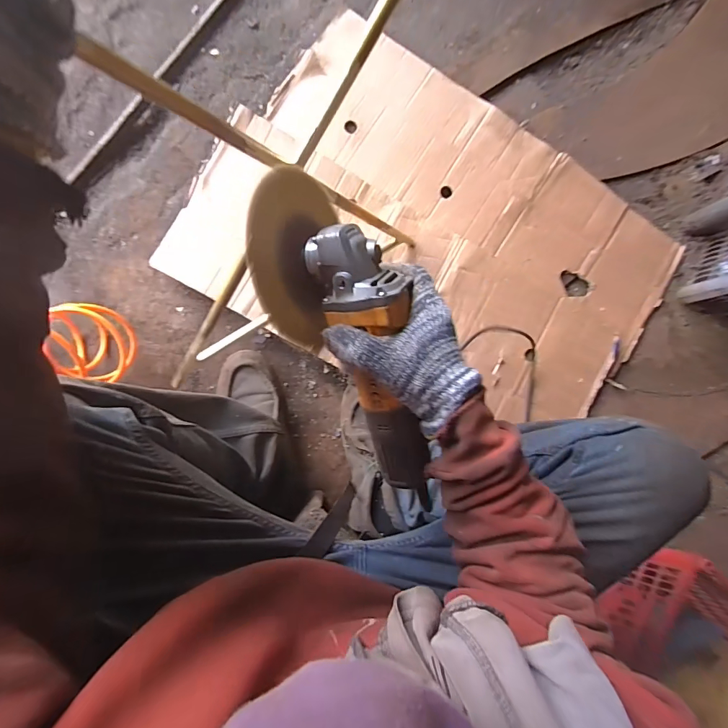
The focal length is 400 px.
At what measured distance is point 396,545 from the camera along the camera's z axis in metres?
0.458

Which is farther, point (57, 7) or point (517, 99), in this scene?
point (517, 99)

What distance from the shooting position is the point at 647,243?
2.601 ft

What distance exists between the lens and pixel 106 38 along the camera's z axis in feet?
2.533

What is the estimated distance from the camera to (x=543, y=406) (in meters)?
0.752

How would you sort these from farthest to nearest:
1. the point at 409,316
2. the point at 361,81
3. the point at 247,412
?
the point at 361,81 > the point at 247,412 > the point at 409,316

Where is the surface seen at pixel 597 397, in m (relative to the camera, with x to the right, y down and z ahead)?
(0.448, 0.064, 0.772)

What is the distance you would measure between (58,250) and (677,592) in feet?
3.018

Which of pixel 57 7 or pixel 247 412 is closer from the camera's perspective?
pixel 57 7

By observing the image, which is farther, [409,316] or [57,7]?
[409,316]

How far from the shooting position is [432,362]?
0.332m

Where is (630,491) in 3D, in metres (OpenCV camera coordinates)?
(0.257, 0.123, 0.387)

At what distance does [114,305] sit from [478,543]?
73.4 centimetres

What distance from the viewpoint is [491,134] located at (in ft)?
2.531

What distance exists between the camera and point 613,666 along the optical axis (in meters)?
0.280

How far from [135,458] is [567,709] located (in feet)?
1.144

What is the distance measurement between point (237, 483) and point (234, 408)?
10.9cm

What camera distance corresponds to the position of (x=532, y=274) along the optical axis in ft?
2.544

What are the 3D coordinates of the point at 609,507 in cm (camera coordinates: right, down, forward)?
(24.5, 14.4, 40.1)

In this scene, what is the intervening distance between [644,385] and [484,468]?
25.31 inches

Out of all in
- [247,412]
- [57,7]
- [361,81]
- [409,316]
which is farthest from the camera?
[361,81]

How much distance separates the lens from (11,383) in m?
0.237

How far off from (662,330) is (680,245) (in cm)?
17.4
